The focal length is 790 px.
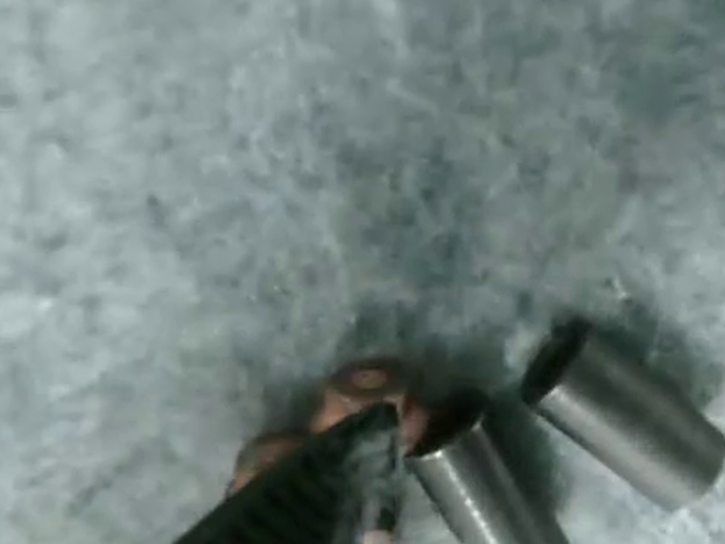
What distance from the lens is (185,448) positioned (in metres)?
0.149

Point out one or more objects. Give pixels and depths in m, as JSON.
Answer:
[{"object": "copper bolts", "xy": [367, 381], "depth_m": 0.136}, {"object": "grey bench", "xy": [143, 120], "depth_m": 0.132}]

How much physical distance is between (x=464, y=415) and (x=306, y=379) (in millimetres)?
29

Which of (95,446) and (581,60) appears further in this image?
(95,446)

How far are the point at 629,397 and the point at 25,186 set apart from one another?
10.4 centimetres

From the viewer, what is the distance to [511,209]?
132mm

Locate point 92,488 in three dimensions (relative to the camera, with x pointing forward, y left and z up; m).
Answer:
(0.153, 0.049, -0.040)

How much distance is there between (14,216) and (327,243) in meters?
0.051

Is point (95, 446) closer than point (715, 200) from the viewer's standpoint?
No

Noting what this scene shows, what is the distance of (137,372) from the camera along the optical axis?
145 mm

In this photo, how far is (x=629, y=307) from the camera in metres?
0.135

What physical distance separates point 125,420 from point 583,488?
0.085m

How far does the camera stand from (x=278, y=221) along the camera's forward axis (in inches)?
5.33

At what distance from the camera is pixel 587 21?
122 mm

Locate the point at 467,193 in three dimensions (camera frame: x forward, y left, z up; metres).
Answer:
(0.132, -0.018, 0.013)

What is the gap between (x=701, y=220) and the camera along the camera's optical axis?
5.11 inches

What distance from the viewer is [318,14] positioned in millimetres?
125
